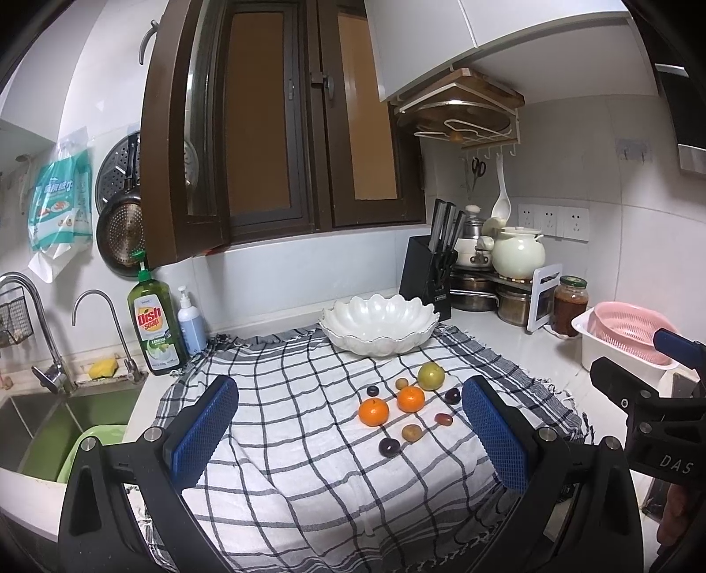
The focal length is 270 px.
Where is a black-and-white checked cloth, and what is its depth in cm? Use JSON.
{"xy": [282, 467], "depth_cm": 30.6}
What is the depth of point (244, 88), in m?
0.641
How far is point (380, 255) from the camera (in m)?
0.820
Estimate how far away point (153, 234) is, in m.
0.335
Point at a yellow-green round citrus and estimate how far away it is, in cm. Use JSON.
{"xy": [430, 376], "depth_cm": 43.4}
